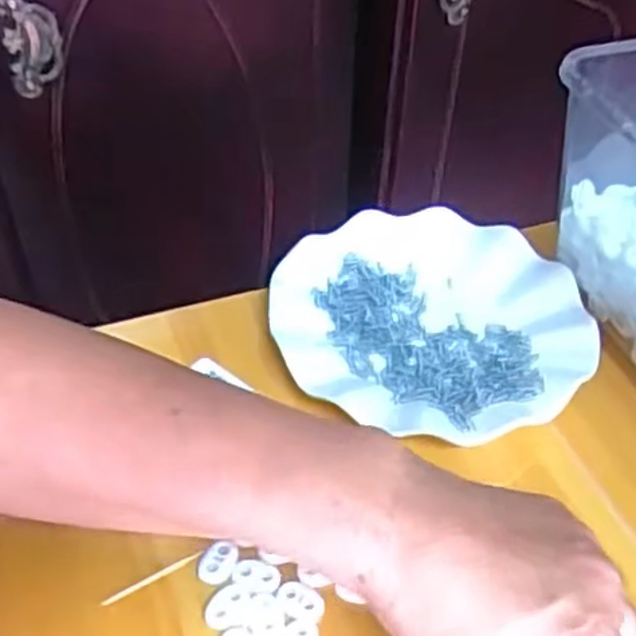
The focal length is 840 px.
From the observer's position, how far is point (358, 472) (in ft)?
0.975

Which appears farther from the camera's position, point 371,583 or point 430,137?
point 430,137

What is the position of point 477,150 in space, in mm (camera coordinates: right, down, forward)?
(205, -213, 1083)

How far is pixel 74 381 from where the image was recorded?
1.005 ft

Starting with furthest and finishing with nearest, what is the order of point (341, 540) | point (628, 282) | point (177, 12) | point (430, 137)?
point (430, 137)
point (177, 12)
point (628, 282)
point (341, 540)

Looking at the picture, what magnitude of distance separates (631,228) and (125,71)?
493 millimetres

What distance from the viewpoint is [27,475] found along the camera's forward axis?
0.314 metres

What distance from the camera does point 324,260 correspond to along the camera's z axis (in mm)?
521

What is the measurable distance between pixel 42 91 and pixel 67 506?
1.533 ft

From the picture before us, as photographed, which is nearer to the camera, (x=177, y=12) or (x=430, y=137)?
(x=177, y=12)

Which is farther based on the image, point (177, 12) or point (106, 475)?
point (177, 12)

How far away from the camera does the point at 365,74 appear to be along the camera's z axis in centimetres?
79.3

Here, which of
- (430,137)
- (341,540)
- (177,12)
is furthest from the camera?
(430,137)

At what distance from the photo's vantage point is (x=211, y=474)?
0.296m

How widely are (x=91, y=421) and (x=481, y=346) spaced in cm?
25.9

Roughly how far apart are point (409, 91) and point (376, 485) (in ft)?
1.938

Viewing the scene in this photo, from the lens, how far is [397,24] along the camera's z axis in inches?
29.54

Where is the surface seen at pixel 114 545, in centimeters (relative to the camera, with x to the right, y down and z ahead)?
(-9.6, 10.9, 40.1)

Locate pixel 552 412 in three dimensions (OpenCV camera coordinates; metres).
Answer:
(0.126, 0.051, 0.439)

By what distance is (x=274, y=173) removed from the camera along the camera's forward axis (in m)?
0.883

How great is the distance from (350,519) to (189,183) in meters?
0.653

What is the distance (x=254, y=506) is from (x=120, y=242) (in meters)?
0.678

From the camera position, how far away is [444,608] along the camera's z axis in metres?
0.283
